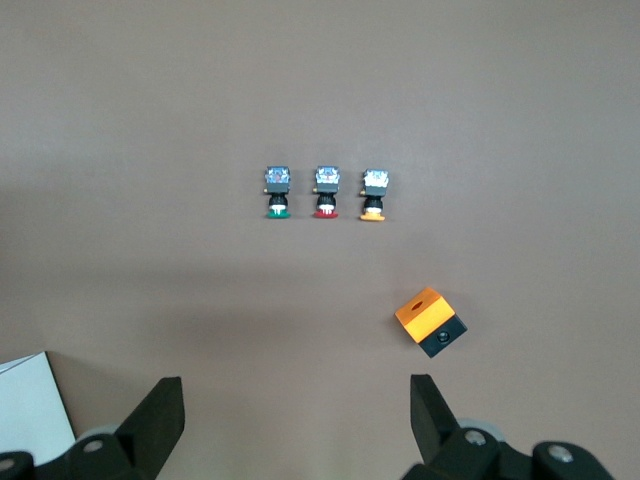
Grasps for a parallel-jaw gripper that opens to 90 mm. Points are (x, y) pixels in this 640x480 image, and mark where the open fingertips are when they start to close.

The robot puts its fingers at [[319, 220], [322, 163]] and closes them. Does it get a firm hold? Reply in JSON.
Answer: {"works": true}

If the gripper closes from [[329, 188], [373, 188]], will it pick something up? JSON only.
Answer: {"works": false, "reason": "finger_hits_object"}

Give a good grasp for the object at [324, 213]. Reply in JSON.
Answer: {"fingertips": [[310, 192], [343, 193]]}

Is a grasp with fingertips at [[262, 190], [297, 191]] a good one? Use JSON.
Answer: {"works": true}

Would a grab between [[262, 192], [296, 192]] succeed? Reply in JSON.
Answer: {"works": true}

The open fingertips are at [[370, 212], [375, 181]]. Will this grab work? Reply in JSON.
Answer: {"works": false, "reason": "too_narrow"}

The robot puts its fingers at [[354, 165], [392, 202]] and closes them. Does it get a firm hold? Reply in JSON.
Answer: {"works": true}

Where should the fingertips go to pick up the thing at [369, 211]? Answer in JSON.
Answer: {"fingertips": [[356, 194], [390, 195]]}

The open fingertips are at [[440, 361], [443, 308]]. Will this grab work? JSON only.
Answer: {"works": false, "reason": "finger_hits_object"}

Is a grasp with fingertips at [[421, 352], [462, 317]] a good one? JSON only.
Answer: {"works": true}

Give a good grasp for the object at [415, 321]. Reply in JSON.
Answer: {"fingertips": [[408, 340], [453, 303]]}

